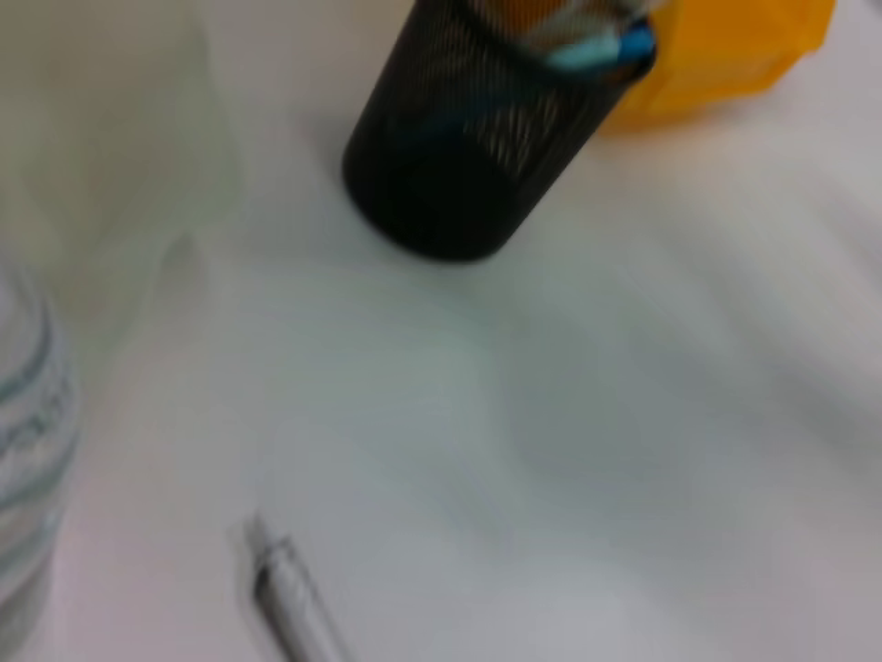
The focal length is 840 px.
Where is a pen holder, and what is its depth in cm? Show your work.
Position in the image: (470, 127)
Opposite edges: (380, 79), (564, 167)
Size in pixels = sqrt((564 - 380)**2 + (167 - 79)**2) = 204 px
True size ~ 7.7 cm
Distance = focal length * true size / size in pixels = 840 * 7.7 / 204 = 31.7 cm
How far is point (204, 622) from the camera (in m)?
0.23
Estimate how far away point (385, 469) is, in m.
0.28
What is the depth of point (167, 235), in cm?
28.9
